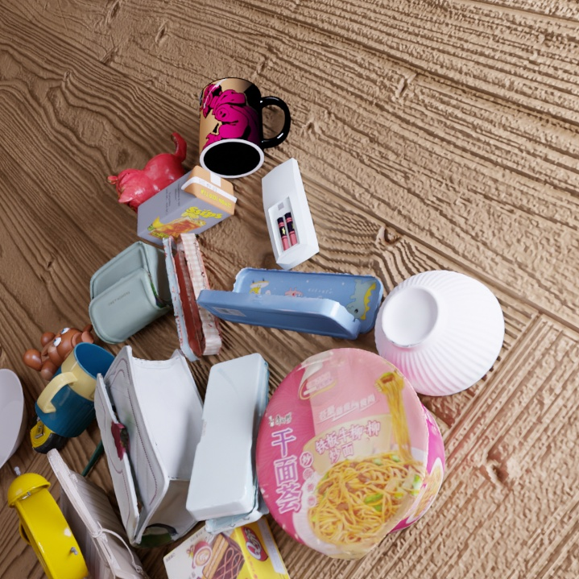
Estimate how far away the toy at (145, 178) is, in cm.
103.4
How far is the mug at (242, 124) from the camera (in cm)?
94.7
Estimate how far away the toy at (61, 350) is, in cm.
106.6
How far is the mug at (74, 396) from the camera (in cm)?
99.0
